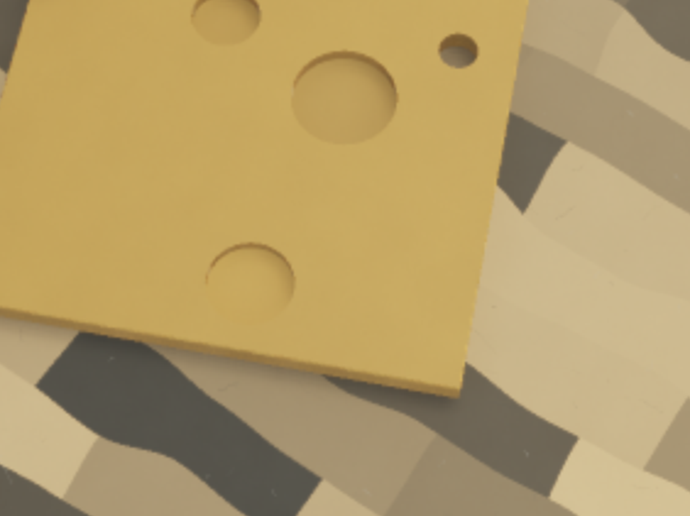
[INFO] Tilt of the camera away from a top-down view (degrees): 24
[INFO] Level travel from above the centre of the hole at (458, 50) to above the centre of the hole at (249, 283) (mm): 114
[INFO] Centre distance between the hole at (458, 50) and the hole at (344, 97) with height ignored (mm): 44
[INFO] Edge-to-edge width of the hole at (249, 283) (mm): 30
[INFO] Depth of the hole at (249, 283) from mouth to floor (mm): 4
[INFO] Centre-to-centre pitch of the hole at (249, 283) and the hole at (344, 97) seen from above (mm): 77
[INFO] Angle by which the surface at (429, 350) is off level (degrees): 0
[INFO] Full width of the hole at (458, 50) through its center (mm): 14
